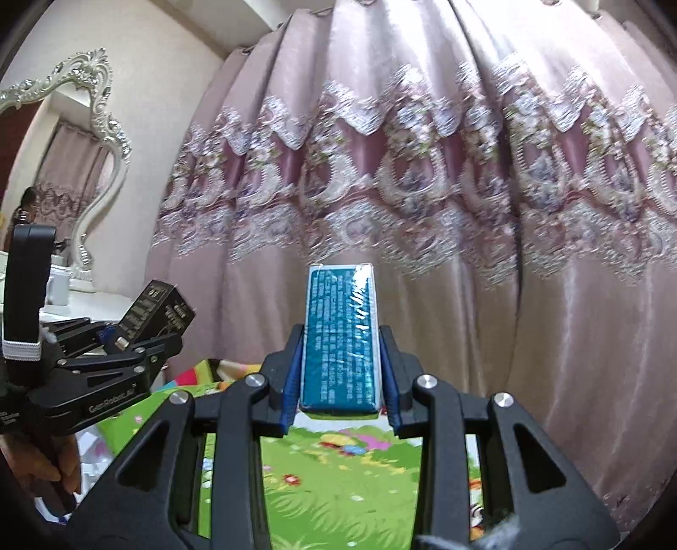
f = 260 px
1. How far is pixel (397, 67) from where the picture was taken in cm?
64.7 centimetres.
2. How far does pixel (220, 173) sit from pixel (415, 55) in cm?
83.5 centimetres.
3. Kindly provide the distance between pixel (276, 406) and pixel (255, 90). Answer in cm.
121.6 centimetres.
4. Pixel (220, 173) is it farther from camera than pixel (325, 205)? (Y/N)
Y.
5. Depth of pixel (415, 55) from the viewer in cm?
63.8 centimetres.
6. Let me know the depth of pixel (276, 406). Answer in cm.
6.9 centimetres.
